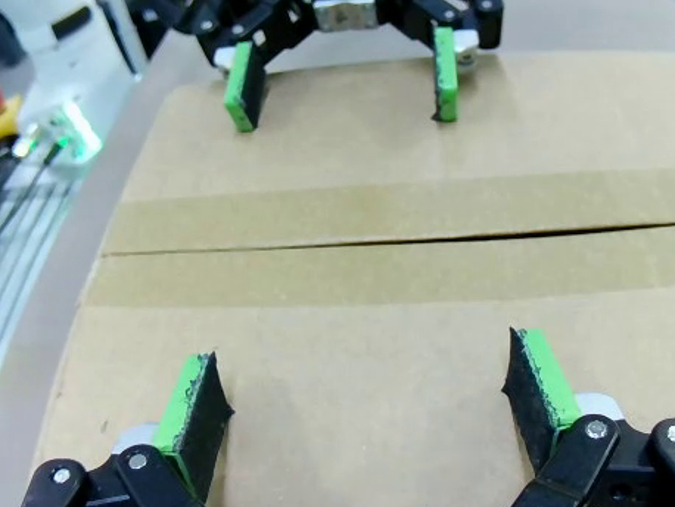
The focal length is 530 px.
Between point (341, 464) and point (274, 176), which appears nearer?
point (341, 464)

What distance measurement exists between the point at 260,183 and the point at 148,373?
9.1cm

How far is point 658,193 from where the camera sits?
0.18 metres

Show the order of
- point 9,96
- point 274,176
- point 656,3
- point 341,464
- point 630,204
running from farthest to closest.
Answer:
1. point 9,96
2. point 656,3
3. point 274,176
4. point 630,204
5. point 341,464

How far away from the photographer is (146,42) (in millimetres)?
1667

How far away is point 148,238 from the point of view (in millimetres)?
207

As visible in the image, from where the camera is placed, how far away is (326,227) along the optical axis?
197 mm

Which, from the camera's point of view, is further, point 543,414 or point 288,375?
point 288,375

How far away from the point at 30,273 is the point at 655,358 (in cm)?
60.3

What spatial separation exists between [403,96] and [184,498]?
0.671ft

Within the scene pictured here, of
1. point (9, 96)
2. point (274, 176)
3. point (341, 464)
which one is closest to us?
point (341, 464)

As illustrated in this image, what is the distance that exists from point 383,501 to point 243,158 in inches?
6.06

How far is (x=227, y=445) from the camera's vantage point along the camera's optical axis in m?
0.15

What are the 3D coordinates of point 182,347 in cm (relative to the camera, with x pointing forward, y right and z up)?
(17.1, -5.1, -3.1)

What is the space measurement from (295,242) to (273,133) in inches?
2.64

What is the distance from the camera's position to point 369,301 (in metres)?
0.17

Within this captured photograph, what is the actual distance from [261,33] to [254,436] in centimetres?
19.2

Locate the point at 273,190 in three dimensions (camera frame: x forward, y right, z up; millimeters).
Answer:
(214, -26, 25)

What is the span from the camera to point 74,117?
59.8cm

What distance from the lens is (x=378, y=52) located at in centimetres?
47.2

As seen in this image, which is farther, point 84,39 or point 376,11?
point 84,39

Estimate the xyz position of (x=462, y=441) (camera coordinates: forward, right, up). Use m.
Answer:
(0.139, 0.034, -0.051)

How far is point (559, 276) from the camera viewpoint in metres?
0.17
